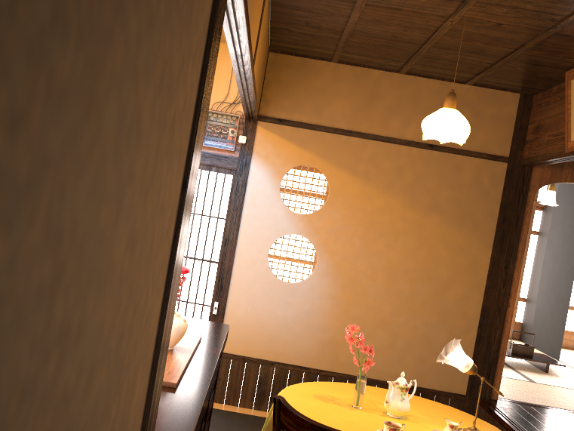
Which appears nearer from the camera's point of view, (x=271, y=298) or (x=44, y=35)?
(x=44, y=35)

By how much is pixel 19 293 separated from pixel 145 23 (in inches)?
20.2

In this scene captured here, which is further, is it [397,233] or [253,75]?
[397,233]

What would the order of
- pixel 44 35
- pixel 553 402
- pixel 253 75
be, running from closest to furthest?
pixel 44 35 < pixel 253 75 < pixel 553 402

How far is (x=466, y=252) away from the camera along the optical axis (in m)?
5.76

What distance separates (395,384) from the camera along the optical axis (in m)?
3.72

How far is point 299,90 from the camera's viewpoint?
5706 mm

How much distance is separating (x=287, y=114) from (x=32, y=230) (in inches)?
202

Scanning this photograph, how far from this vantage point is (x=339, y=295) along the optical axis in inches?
225

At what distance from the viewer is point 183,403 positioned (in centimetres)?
237

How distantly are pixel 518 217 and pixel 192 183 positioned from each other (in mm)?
4512

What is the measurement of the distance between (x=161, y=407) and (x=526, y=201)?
4326 millimetres

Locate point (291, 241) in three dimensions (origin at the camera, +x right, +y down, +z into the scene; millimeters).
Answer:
(107, 652, 16503)

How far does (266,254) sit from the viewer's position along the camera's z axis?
225 inches

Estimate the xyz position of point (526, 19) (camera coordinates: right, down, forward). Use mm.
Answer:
(1382, -1132, 3960)

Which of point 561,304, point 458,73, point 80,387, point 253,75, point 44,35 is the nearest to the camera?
point 44,35

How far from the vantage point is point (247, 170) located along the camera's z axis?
18.7 ft

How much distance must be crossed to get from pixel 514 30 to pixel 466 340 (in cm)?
270

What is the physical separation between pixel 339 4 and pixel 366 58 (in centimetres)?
127

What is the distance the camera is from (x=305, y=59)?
5706 mm

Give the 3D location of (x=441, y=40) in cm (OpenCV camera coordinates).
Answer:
(105, -119, 463)

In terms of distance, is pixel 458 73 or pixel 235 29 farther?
pixel 458 73

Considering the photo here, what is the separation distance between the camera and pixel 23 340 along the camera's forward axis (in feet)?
2.26
